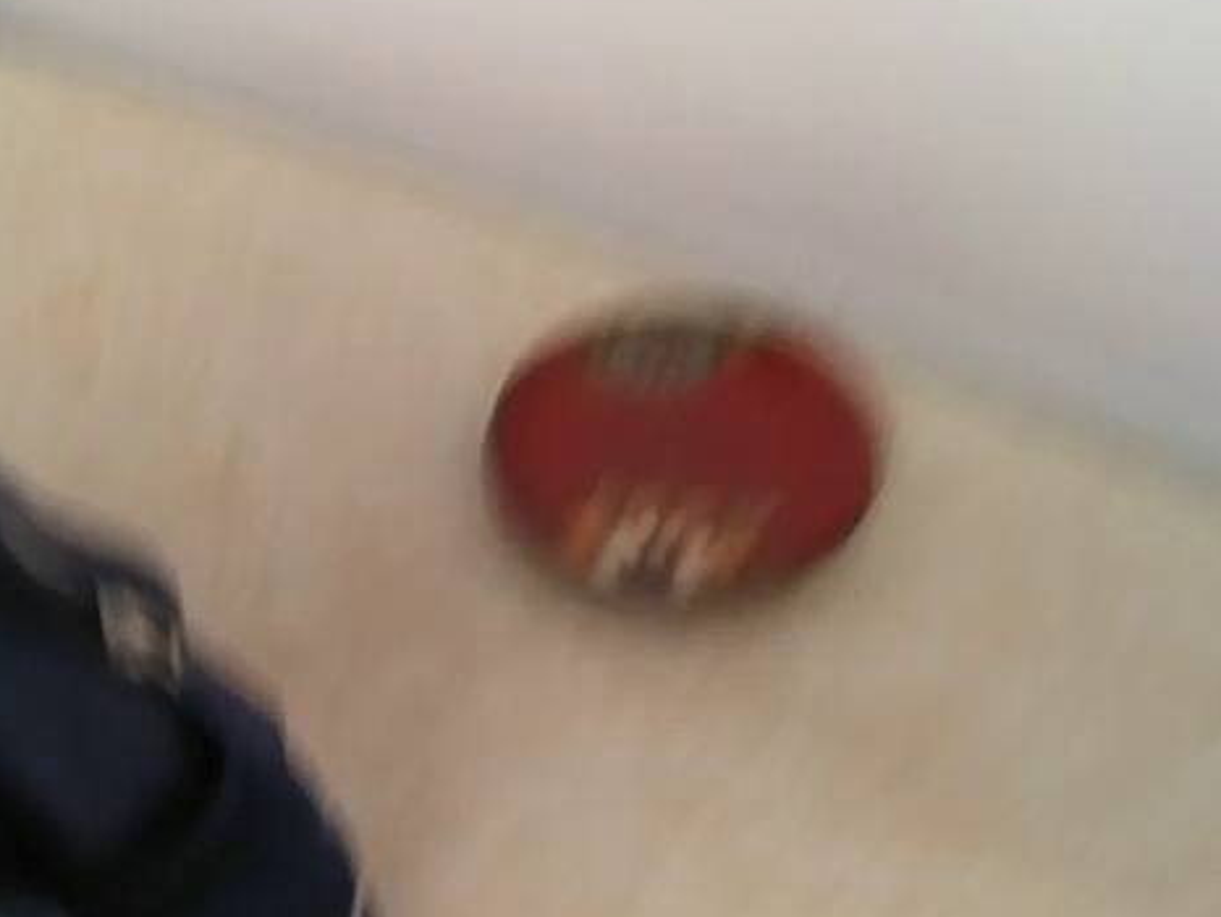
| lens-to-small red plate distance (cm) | 55.6 |
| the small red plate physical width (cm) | 16.1 |
